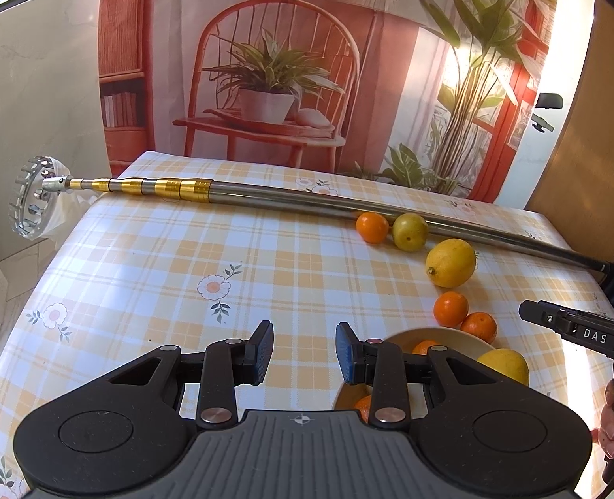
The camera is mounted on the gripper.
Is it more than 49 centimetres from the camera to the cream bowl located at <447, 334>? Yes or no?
no
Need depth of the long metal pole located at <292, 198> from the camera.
36.3 centimetres
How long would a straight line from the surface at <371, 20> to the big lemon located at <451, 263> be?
58.6 centimetres
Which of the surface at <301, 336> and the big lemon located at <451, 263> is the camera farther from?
the big lemon located at <451, 263>
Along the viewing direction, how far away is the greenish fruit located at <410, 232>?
33.0 centimetres
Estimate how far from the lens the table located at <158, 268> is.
27.2 centimetres
